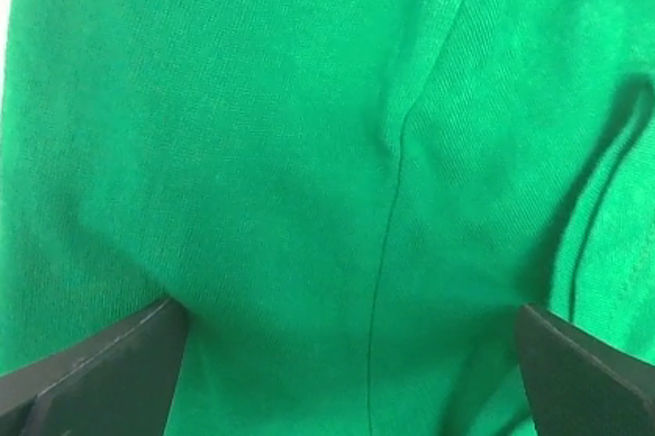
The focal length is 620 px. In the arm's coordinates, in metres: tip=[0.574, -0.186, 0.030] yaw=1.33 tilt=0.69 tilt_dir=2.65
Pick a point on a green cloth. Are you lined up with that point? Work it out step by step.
Green cloth: pixel (368, 107)
Where the gripper would land if lowered vertically: (344, 315)
Error right in the picture ≈ 0.005 m
Error up in the picture ≈ 0.050 m
Picture right, in the arm's axes = (cos(yaw), sin(yaw)) = (cos(1.33), sin(1.33)) = (0.238, 0.971)
Picture up, in the arm's axes = (-sin(yaw), cos(yaw)) = (-0.971, 0.238)
Move = error right × picture right + error up × picture up = 0.005 × (0.238, 0.971) + 0.050 × (-0.971, 0.238) = (-0.047, 0.017) m
Goal = tip + move = (0.574, -0.186) + (-0.047, 0.017) = (0.527, -0.169) m
Length of the move = √((-0.047)² + 0.017²) = 0.050 m
Lined up (within 0.02 m)? 0.050 ≥ 0.02, so no
